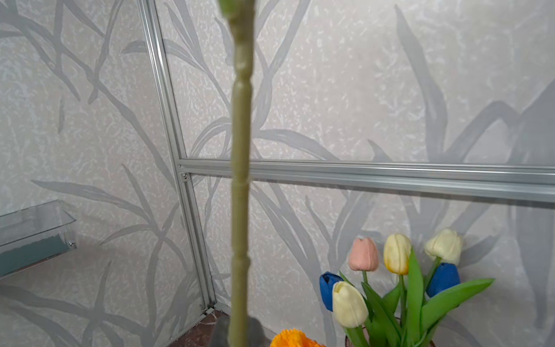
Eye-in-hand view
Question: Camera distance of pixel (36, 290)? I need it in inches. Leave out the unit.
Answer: 22.3

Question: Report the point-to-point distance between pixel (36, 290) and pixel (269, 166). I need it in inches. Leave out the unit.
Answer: 21.4

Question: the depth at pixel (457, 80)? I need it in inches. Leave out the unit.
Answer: 15.6

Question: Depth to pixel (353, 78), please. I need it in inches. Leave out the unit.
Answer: 18.5

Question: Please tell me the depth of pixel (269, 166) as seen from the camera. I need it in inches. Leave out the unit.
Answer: 22.5

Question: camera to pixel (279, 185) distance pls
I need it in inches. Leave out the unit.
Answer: 24.5

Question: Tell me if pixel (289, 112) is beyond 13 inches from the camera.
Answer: yes

